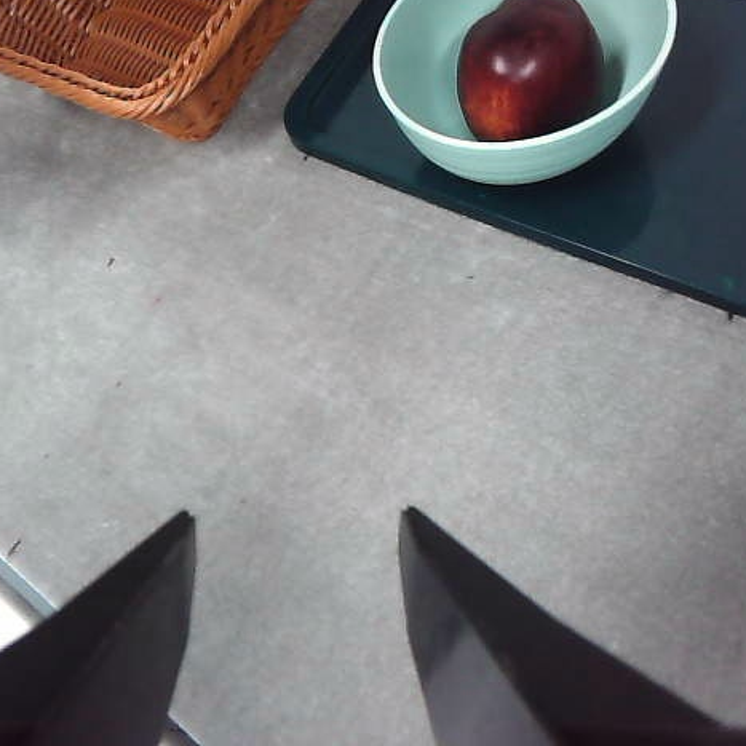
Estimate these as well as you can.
**does the gripper need to shift left to line up with the dark teal tray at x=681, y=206
Format: JSON**
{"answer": false}

**how far till the fingertips are even with the basket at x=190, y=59
Give it in cm. Format: JSON**
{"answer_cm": 28.2}

**Determine, in the wrist camera frame, whether the TCP must shift up or down to point straight at the dark teal tray. Format: JSON**
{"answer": "up"}

**How much should the claw move across and up or down to aim at the bowl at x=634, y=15? Give it in cm. Format: JSON Positive means right and up.**
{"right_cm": 14.3, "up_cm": 9.8}

